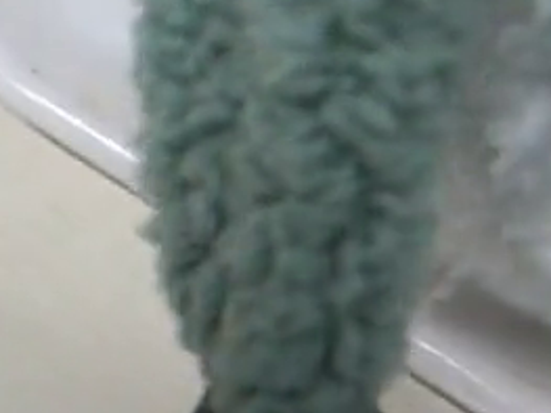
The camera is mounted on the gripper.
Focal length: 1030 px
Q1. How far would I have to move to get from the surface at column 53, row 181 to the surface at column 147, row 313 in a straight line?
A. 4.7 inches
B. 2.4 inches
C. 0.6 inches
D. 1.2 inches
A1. D

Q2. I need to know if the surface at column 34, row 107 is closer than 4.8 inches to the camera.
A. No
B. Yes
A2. A

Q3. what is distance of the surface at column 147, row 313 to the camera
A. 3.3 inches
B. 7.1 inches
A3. B

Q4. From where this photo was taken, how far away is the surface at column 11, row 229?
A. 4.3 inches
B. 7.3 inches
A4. B

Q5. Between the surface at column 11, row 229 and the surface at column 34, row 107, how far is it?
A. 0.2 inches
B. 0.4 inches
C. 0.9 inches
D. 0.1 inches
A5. C

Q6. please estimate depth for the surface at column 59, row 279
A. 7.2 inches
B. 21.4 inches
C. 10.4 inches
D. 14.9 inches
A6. A

